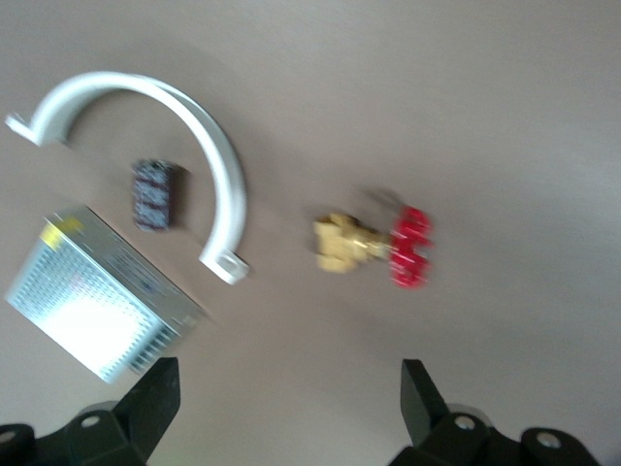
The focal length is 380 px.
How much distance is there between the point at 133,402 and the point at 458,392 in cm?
26.4

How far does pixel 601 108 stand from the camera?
0.705ft

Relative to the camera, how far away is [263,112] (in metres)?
0.254

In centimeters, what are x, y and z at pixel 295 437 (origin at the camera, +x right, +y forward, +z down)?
(-1.7, 35.4, 19.0)

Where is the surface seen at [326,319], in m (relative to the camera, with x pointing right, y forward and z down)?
(0.010, 0.302, 0.066)

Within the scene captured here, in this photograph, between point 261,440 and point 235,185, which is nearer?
point 235,185

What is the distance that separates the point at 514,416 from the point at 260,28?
0.343 m

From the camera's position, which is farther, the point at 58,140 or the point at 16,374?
the point at 16,374

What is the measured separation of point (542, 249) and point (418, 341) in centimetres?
11.1

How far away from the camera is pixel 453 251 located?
0.262 meters

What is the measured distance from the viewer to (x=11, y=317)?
37.5 cm

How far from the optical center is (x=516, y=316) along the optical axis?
0.884 feet

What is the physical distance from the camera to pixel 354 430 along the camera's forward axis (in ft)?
1.105

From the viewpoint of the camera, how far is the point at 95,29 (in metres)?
0.257

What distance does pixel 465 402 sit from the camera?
30.3cm

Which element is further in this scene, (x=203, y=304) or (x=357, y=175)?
(x=203, y=304)

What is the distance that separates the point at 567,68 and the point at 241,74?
19.6 cm

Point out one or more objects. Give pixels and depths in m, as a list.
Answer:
- white curved clamp (210, 146): 0.245 m
- small dark block (156, 193): 0.265 m
- metal power supply (96, 305): 0.295 m
